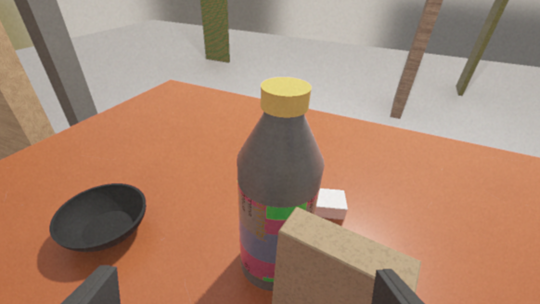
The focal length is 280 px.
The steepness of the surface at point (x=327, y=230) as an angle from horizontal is 0 degrees.
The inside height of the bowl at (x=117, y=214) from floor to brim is 2.5 centimeters.
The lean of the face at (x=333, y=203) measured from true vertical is 88 degrees.
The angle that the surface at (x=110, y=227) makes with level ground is 0 degrees.
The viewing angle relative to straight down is 56 degrees.
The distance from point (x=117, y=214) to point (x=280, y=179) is 22.5 centimeters.
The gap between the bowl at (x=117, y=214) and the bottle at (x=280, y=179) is 10.2 centimeters.
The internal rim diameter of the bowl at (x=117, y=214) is 8.2 centimeters.
